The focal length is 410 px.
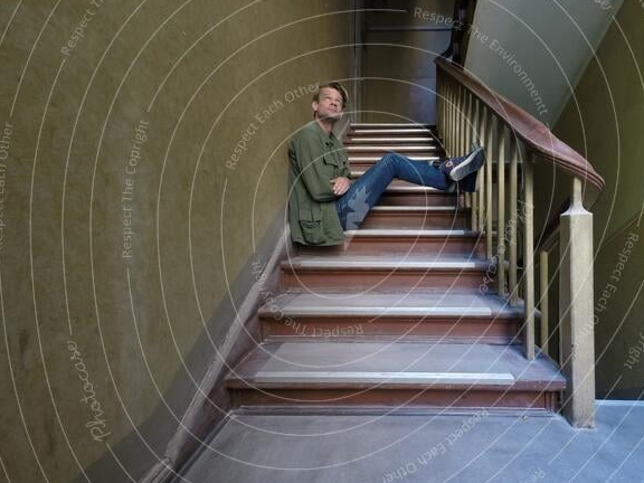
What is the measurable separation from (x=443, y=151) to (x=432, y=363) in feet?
6.24

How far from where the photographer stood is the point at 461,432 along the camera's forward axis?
0.91 m

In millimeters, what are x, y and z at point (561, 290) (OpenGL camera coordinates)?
(588, -119, -963)

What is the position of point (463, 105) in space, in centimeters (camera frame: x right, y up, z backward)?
(74, 70, -209)

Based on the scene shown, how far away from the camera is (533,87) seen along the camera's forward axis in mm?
2788

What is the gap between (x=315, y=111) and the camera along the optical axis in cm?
181

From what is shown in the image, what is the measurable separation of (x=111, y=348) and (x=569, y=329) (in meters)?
0.97

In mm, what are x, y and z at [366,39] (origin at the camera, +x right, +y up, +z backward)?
(560, 2458, -5067)

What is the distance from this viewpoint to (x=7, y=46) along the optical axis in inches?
22.0

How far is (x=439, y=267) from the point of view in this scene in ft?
4.80

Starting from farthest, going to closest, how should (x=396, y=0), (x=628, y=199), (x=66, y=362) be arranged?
(x=396, y=0) → (x=628, y=199) → (x=66, y=362)

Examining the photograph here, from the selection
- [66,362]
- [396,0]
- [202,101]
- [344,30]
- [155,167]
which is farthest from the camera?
[396,0]

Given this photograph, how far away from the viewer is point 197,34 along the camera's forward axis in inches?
40.1

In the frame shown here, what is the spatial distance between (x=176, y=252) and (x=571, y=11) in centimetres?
260

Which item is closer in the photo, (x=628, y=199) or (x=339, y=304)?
(x=339, y=304)

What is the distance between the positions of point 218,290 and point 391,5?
5144 millimetres

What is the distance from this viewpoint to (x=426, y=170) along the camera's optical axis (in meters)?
1.89

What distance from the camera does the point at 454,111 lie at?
2.37 metres

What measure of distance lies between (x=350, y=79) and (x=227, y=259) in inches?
111

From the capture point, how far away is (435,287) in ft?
4.83

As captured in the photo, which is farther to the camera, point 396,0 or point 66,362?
point 396,0

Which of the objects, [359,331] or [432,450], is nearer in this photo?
[432,450]

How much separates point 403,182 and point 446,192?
1.08 feet
